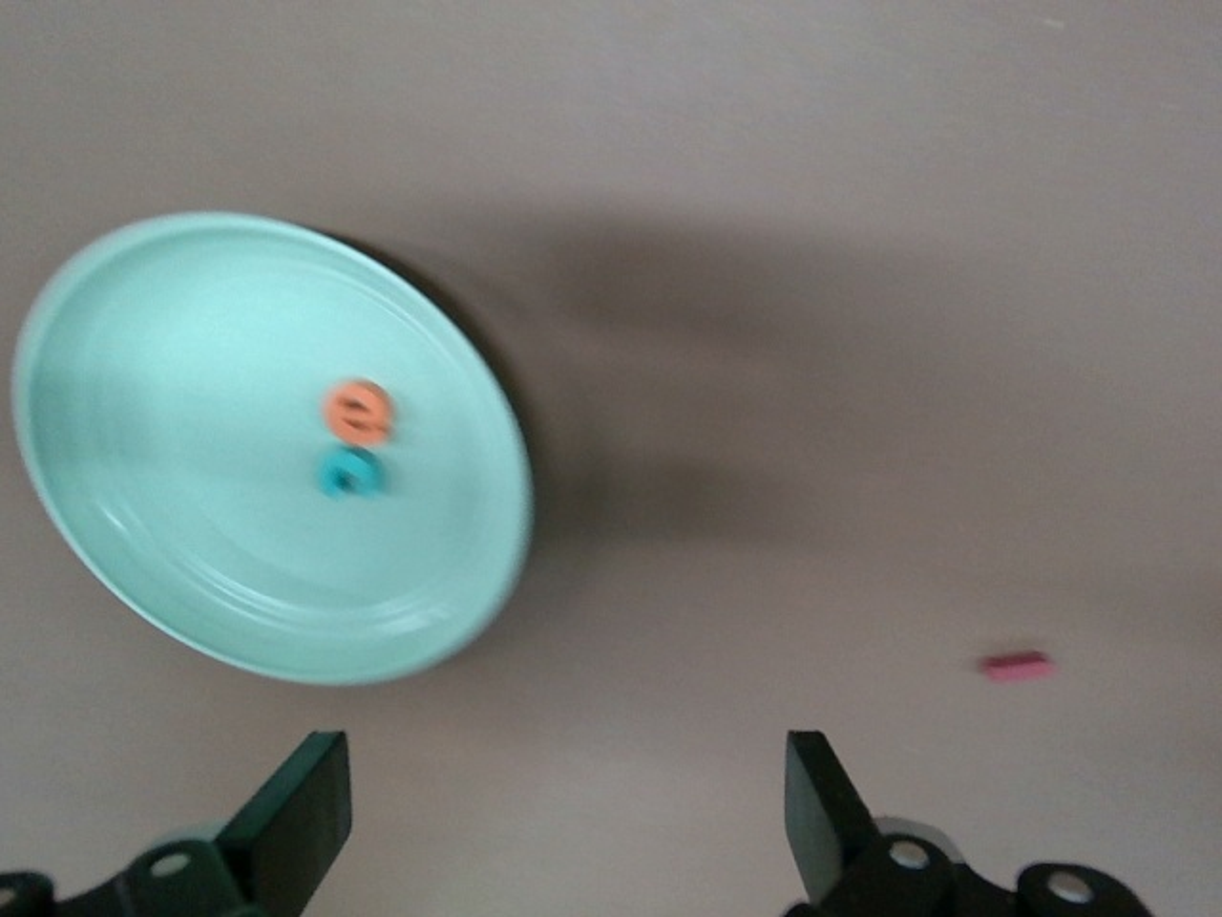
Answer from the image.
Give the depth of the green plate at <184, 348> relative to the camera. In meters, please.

0.285 meters

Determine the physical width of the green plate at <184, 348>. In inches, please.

7.8 inches

